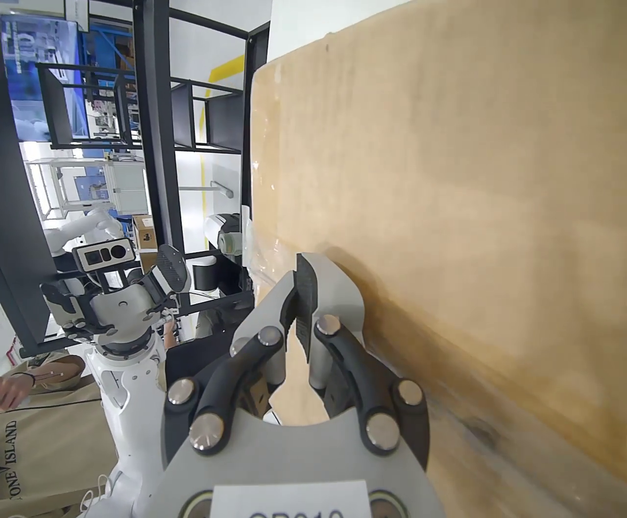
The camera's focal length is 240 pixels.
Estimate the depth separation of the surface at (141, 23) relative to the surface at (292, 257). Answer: 32.5 centimeters
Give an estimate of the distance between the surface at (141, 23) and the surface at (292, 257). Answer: 73.4 centimeters
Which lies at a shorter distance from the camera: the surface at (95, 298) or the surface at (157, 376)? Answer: The surface at (95, 298)
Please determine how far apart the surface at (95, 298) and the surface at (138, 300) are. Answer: 4.2 centimeters
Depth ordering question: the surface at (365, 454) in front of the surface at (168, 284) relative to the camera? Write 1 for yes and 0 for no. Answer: 1
